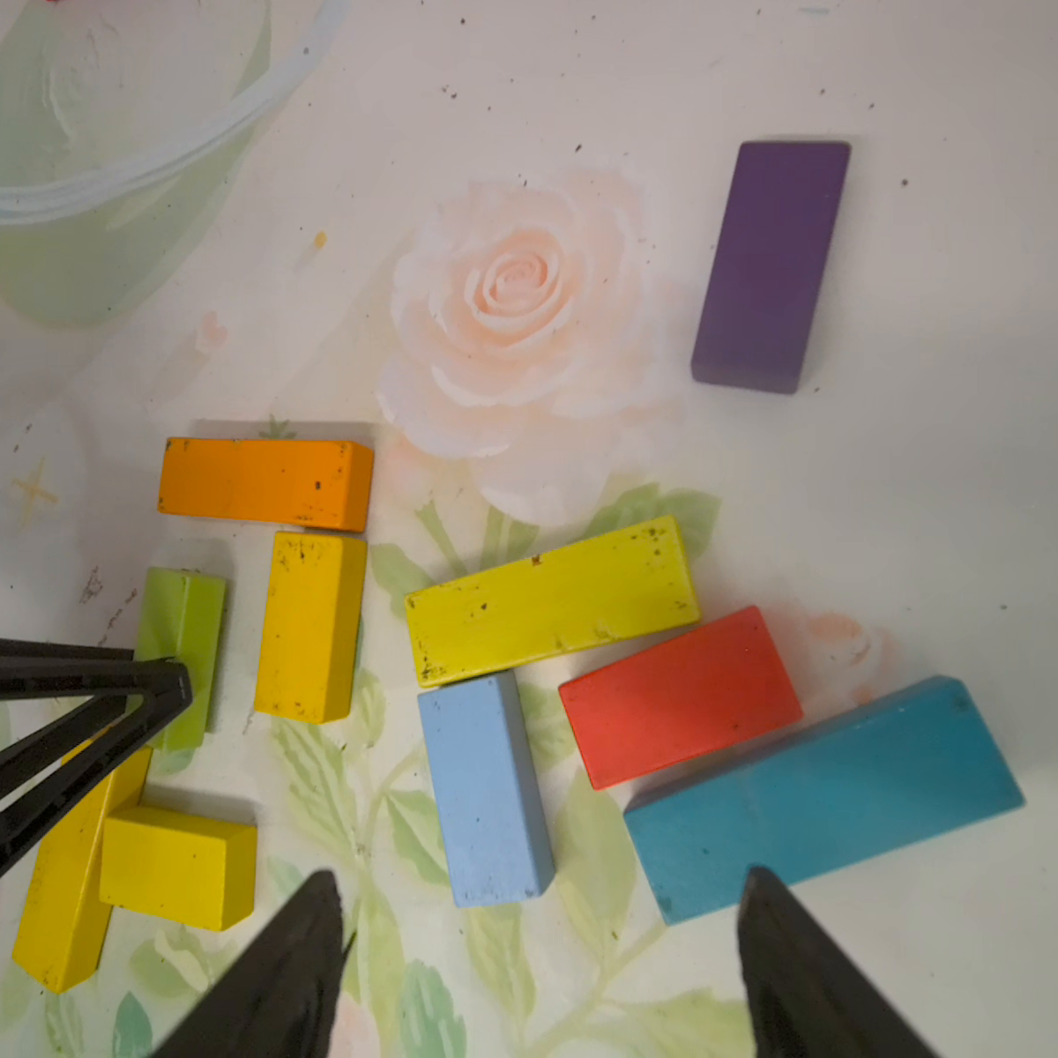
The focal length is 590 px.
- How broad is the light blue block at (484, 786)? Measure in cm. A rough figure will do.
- 3 cm
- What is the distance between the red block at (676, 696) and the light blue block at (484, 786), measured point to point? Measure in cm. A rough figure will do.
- 6 cm
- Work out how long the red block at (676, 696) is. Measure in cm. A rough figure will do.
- 6 cm
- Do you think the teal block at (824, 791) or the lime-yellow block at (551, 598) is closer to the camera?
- the teal block
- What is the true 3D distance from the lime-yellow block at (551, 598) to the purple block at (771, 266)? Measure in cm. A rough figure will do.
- 10 cm
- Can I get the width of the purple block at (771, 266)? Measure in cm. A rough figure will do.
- 3 cm
